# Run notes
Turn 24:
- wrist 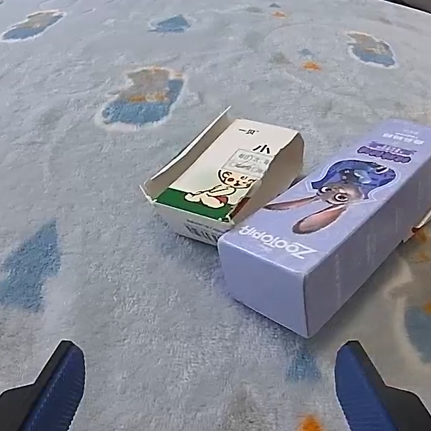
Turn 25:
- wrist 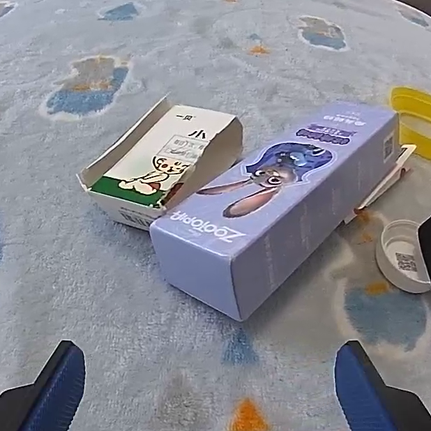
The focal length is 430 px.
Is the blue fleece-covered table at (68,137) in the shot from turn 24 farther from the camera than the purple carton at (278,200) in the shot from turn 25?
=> yes
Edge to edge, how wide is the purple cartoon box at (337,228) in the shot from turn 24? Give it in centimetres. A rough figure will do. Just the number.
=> 5
